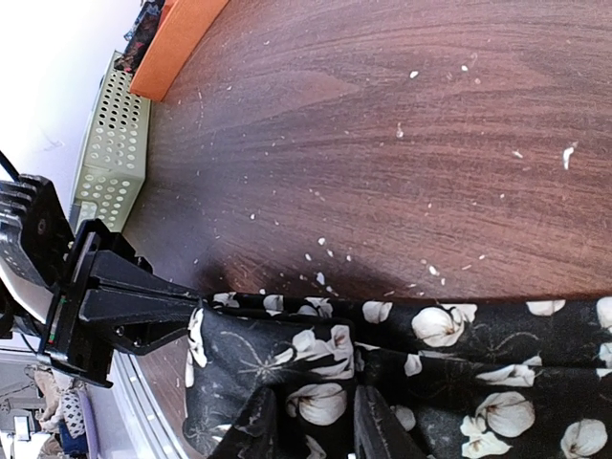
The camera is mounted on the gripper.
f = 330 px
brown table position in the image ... [382, 143]
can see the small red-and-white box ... 0
